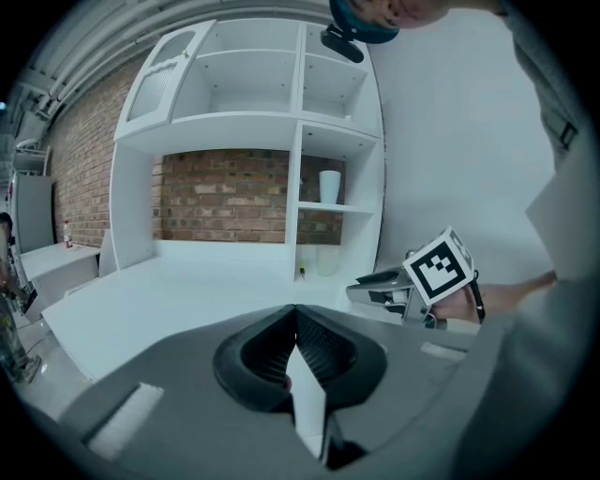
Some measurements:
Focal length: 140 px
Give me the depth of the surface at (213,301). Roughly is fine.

About 12 in.

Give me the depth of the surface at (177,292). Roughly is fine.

About 13 in.

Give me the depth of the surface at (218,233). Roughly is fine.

About 26 in.

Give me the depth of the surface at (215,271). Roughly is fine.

About 19 in.

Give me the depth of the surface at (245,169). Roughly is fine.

About 25 in.

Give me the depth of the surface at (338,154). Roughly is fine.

About 21 in.

